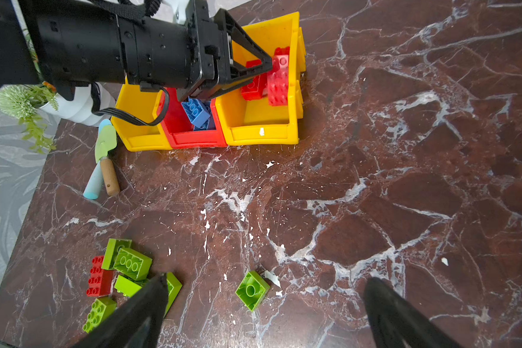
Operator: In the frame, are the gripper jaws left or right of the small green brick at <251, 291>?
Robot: right
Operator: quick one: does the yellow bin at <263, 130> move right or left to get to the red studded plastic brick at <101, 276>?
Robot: left
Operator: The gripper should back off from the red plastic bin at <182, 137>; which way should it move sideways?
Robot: right
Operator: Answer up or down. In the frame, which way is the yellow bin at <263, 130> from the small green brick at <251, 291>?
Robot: up
